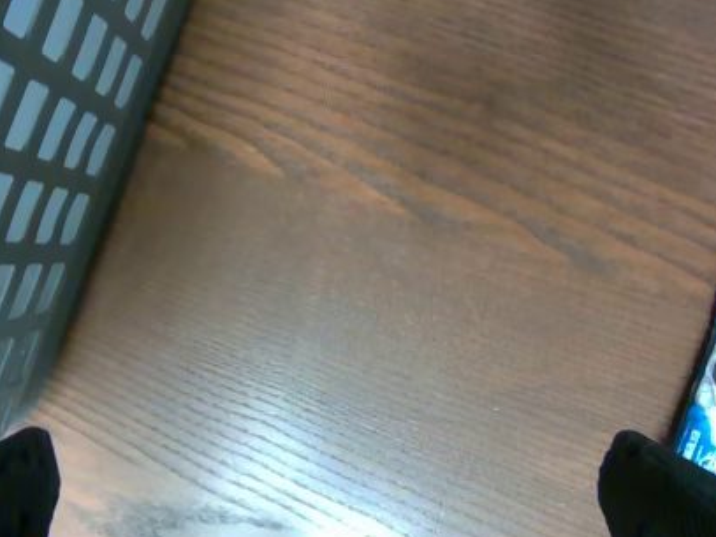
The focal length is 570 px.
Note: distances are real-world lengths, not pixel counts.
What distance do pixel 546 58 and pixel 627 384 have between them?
176 mm

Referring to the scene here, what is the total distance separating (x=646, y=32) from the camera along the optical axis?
12.06 inches

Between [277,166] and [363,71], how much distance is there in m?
0.071

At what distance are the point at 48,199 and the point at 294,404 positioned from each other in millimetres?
163

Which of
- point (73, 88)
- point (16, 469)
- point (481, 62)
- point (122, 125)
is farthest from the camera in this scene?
point (481, 62)

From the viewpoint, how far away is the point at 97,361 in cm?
32.4

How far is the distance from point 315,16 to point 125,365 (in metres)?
0.227

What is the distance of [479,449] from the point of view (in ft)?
1.009

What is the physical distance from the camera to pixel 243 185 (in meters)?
0.320

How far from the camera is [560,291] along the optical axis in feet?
1.005

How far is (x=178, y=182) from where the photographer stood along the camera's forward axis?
1.060 feet

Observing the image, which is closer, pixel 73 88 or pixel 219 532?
pixel 73 88

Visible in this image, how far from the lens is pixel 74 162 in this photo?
0.832 feet

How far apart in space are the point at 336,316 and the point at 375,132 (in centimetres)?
10.3

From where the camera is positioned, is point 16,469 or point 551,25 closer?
point 16,469

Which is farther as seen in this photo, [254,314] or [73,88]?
[254,314]

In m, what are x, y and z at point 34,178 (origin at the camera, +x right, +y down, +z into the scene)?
(-0.133, -0.037, 0.226)

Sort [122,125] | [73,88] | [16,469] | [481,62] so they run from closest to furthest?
1. [16,469]
2. [73,88]
3. [122,125]
4. [481,62]

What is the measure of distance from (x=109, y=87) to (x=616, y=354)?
28.4 centimetres

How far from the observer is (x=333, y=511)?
0.313 meters

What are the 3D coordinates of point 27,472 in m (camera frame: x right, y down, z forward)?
(-0.054, 0.033, 0.090)

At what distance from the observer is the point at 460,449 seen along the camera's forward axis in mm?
308

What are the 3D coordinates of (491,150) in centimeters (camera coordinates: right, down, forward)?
(7.1, -6.3, 31.1)
